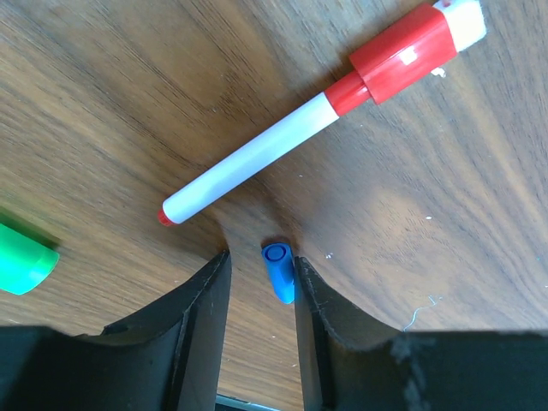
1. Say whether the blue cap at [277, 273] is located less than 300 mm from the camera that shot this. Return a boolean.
True
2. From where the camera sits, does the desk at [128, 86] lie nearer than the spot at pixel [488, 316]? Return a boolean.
True
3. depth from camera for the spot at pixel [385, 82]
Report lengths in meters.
0.088 m
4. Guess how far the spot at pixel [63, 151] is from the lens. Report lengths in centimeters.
10.4 cm
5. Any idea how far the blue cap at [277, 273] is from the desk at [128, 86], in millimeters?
91 mm
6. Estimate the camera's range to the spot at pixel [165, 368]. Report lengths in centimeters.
6.2 cm
